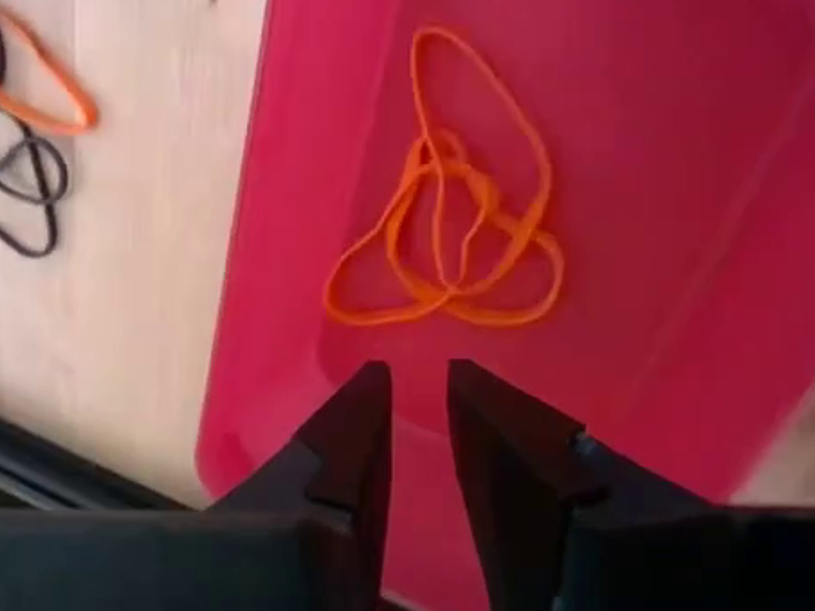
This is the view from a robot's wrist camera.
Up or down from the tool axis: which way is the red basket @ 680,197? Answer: Move up.
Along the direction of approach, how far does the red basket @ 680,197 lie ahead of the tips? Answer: The red basket @ 680,197 is 68 millimeters ahead.
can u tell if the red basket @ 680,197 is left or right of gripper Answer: Right, no doubt.
